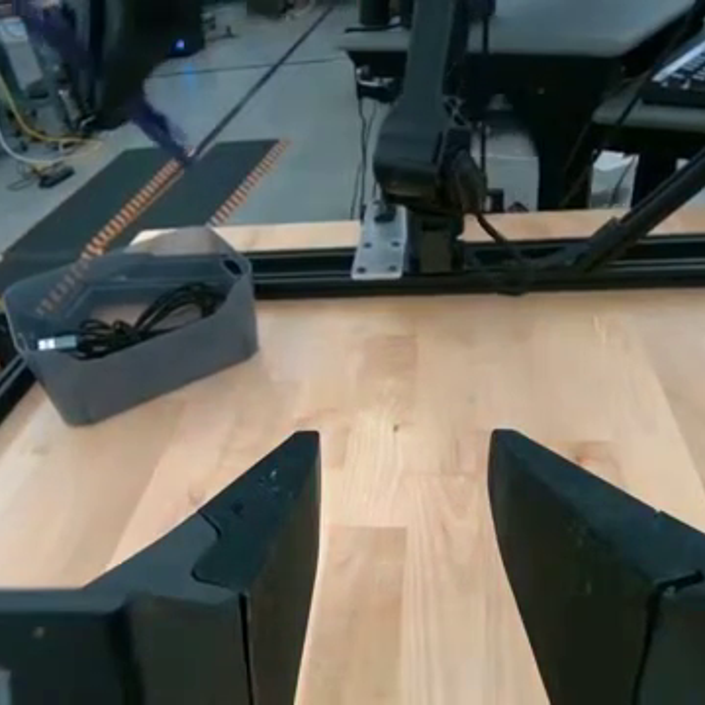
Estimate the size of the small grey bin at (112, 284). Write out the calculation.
True size ≈ 18.3 cm
Edge pixels: (26, 361), (251, 286)
Apparent size = √((251 - 26)² + (361 - 286)²) = 237 px
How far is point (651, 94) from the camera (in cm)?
78.8
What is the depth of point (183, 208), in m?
3.049
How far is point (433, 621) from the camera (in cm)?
34.8
